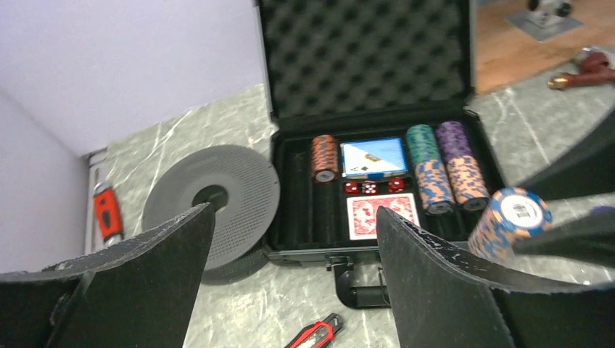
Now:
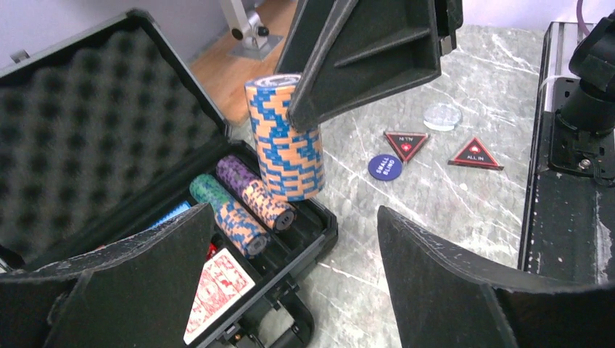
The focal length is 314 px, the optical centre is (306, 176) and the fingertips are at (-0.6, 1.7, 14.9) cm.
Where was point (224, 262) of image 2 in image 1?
[405, 203]
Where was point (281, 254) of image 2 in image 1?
[454, 229]
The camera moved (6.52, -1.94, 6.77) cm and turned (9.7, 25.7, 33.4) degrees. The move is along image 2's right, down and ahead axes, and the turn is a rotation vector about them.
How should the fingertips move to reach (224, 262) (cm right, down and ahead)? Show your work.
In image 1: (405, 203)
Lens distortion: small
Corrected for the turn = (405, 203) rotated by (-9.7, -25.7, -33.4) degrees = (282, 235)
Disparity in x = 282 − 224 = 58 px
Pixels from centre = 282 − 306 = -24 px
Depth = (focal length × move right − pixels from centre × move ahead) ÷ disparity = (314 × 6.52 − (-24) × 6.77) ÷ 58 = (2047.28 − (-162.48)) ÷ 58 = 2209.76 ÷ 58 = 38.1 cm
Right of the camera ≈ -10.0 cm
Down from the camera ≈ 10.6 cm
From the fingertips = (right, down, depth) − fingertips = (-10.0, 10.6, 38.1) − (-0.6, 1.7, 14.9) = (-9.4, 8.9, 23.2) cm
Between the fingers? no
